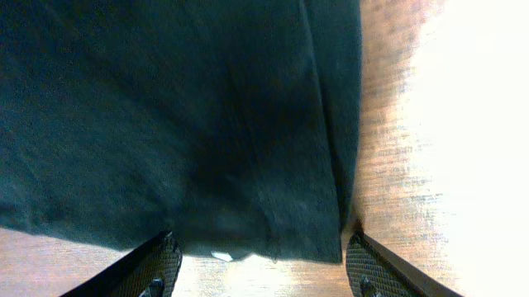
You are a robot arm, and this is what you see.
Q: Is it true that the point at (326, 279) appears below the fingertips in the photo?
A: Yes.
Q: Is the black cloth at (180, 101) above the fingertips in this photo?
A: Yes.
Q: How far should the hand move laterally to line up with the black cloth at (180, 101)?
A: Left 2.2 centimeters.
